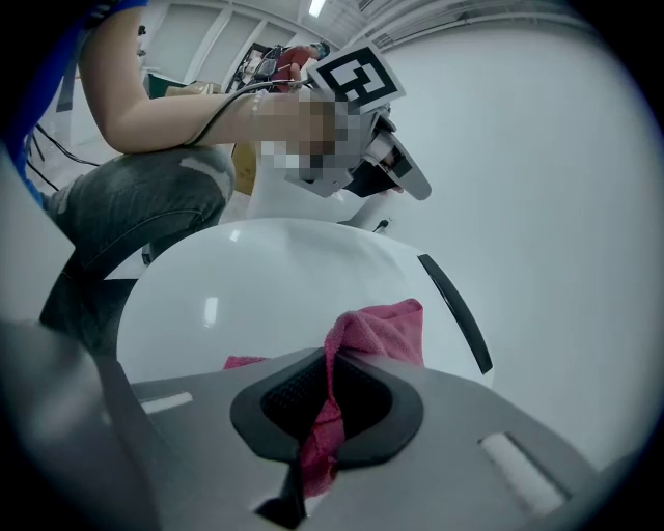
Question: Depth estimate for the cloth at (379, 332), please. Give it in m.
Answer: 0.108 m

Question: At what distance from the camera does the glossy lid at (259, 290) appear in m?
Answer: 0.140 m

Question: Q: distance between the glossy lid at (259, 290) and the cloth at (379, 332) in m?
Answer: 0.111 m

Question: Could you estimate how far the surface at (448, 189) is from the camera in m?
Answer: 0.515 m

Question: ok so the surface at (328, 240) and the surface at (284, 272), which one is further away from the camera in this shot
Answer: the surface at (328, 240)

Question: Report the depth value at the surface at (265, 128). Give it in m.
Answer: 0.122 m

